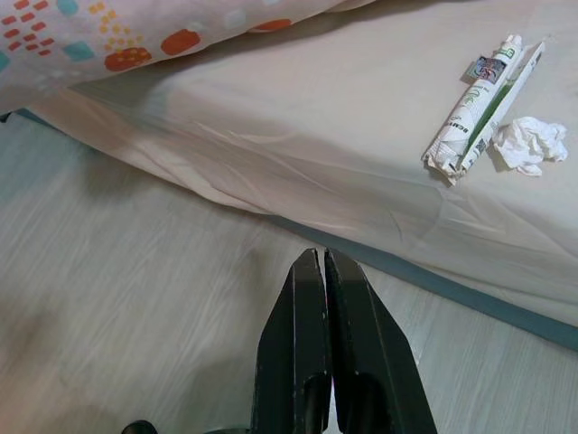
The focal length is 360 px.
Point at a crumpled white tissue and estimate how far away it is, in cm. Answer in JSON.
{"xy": [530, 143], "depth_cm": 26.5}
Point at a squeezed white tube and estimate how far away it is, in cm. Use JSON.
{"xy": [477, 106], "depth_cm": 27.8}
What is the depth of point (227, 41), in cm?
33.3
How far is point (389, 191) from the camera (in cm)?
31.8
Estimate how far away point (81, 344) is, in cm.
68.5
